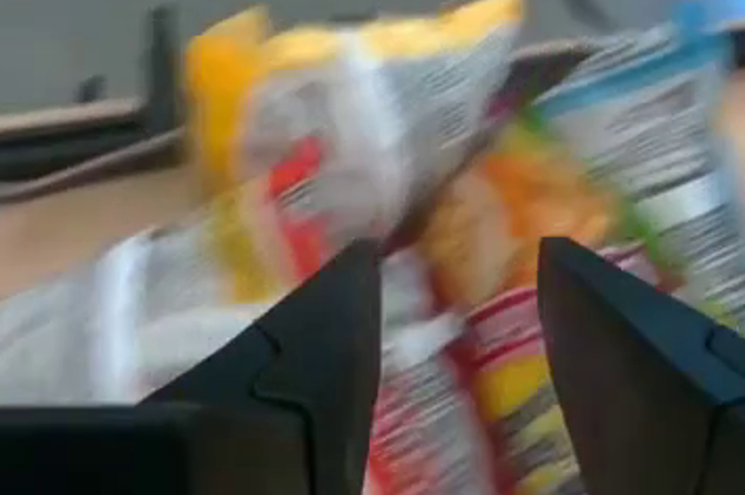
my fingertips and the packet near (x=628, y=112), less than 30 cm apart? yes
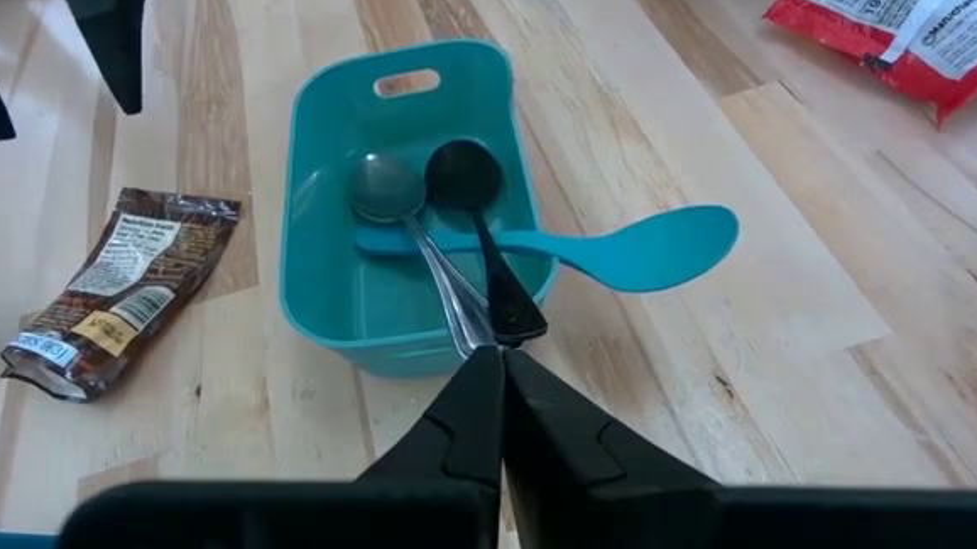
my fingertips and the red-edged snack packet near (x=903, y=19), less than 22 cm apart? no
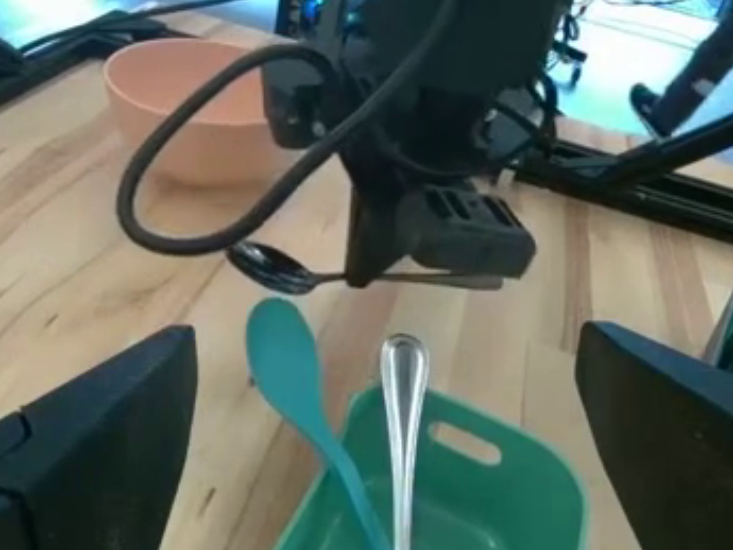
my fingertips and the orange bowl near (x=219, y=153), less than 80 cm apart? yes
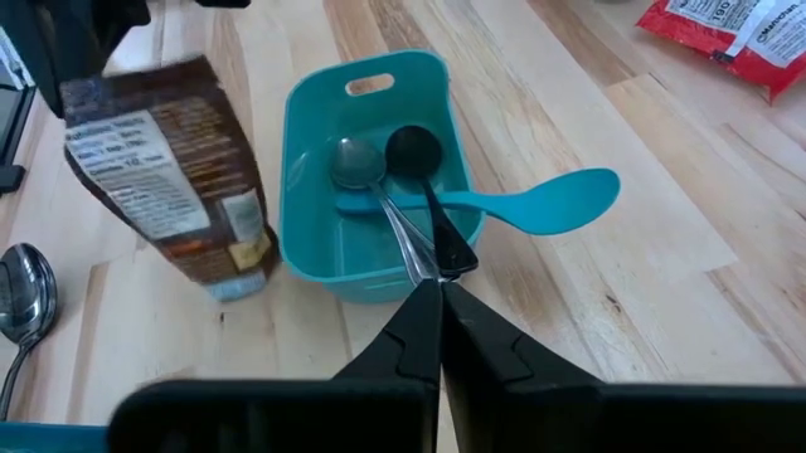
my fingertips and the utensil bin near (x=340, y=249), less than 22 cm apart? yes
